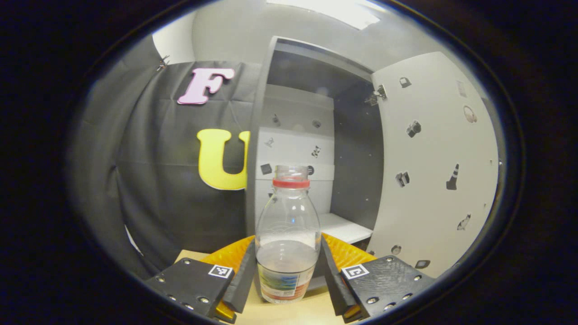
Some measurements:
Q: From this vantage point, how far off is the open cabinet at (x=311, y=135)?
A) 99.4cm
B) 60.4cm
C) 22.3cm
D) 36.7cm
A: B) 60.4cm
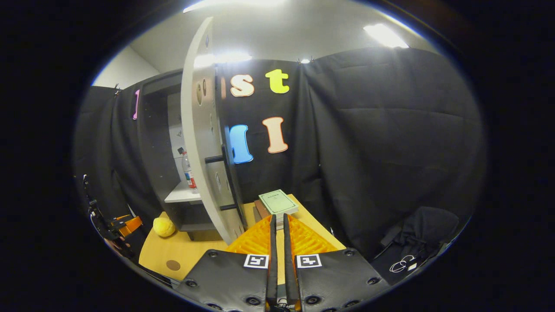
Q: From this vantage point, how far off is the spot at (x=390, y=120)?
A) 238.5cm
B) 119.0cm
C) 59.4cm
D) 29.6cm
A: C) 59.4cm
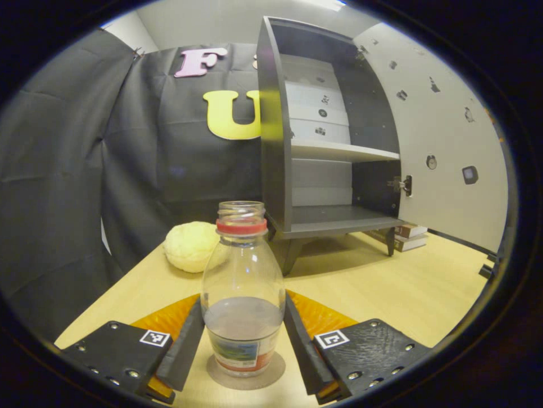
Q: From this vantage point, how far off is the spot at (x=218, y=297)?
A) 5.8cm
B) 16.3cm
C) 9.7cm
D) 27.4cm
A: C) 9.7cm
